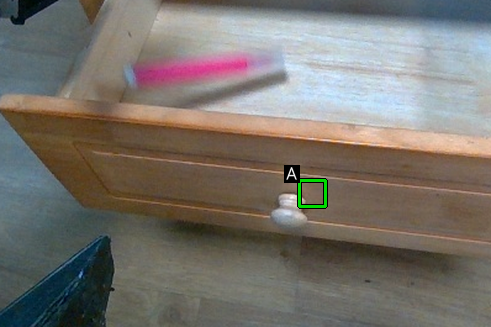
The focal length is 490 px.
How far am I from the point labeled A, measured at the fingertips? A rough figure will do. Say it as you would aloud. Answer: Two hundred twenty-one millimetres.
